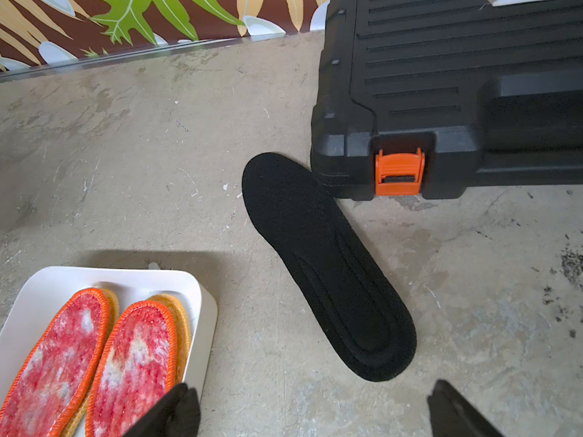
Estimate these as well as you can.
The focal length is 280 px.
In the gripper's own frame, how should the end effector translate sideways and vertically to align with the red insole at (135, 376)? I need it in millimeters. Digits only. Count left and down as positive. 143, 111
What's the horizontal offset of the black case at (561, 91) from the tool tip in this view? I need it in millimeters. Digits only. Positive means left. -175
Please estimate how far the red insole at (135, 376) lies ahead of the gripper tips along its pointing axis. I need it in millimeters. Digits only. 95
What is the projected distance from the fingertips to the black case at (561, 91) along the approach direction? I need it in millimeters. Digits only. 158
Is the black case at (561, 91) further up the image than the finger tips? yes
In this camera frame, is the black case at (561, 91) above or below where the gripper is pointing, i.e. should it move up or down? up
